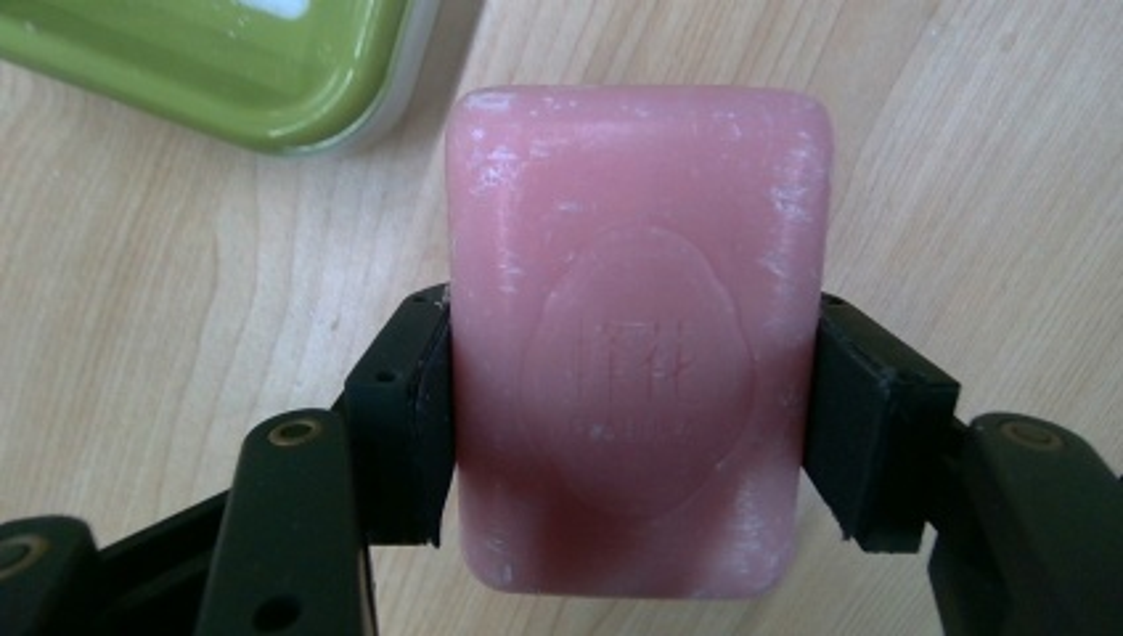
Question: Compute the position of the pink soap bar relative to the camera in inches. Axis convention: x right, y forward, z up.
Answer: (0.4, 2.8, 0.6)

